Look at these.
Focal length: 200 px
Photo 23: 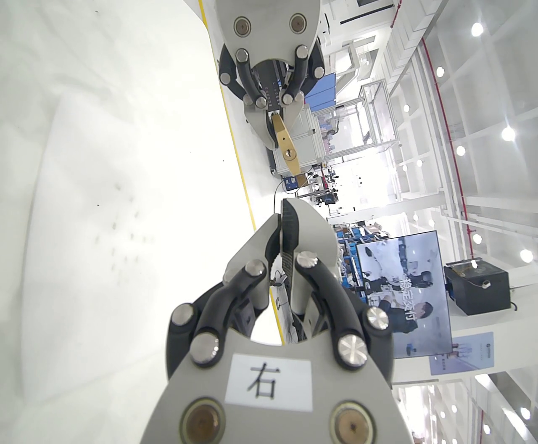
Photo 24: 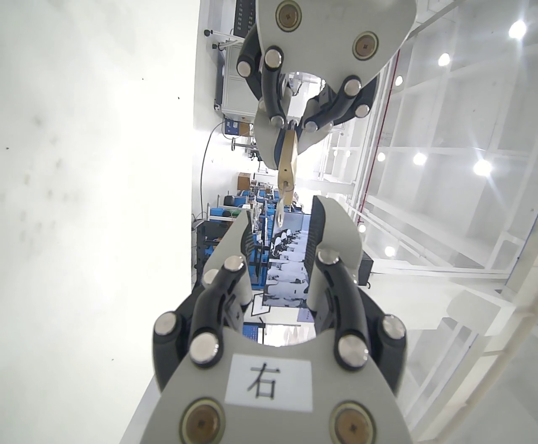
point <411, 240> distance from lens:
5.17m.
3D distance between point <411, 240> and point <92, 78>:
6.32m.
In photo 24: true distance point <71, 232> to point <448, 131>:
6.52m.
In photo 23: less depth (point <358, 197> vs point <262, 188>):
Point <262, 188>.
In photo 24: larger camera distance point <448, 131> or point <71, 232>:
Point <448, 131>.
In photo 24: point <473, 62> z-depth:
3.92m.
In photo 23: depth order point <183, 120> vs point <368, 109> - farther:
Point <368, 109>.
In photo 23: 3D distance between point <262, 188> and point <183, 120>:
2.53m.
